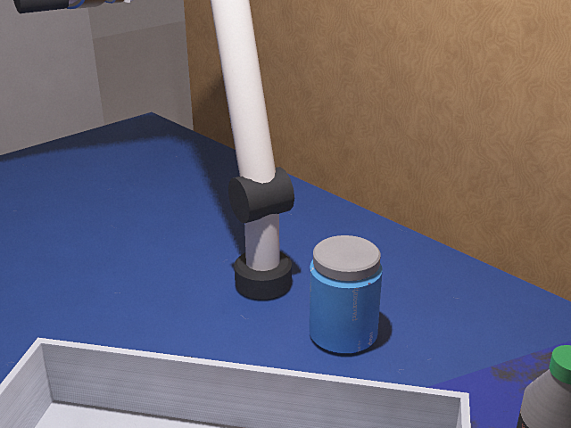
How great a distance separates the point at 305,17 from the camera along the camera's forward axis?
1147mm

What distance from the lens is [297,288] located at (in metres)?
0.854

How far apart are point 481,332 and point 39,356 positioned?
47.3 cm

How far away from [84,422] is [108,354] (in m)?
0.076

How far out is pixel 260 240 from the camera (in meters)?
0.805

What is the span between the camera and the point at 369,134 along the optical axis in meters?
1.128

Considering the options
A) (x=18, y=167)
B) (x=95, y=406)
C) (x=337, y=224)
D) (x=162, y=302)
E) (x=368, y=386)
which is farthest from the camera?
(x=18, y=167)

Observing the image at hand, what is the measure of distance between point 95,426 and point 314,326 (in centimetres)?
24.6

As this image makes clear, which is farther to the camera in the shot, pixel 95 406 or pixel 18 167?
pixel 18 167

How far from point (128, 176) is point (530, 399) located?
2.590 feet

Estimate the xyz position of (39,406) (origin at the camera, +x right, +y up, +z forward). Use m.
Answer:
(-0.235, -0.184, 0.653)

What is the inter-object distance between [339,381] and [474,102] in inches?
20.49

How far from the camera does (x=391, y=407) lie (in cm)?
59.9

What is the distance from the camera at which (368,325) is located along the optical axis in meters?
0.729

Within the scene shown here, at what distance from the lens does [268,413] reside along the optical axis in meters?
0.631

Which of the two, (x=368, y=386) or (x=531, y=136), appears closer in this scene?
(x=368, y=386)

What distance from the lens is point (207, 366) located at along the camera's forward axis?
2.028 ft

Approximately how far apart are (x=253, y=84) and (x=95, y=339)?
1.102 feet

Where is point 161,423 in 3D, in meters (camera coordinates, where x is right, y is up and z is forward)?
(-0.119, -0.199, 0.651)

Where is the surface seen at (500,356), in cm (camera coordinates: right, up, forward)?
(23.2, -15.4, 74.0)

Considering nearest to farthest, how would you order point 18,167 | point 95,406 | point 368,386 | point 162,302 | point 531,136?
point 368,386
point 95,406
point 162,302
point 531,136
point 18,167

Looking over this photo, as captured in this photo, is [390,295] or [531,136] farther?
[531,136]

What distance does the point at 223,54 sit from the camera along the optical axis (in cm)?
74.6
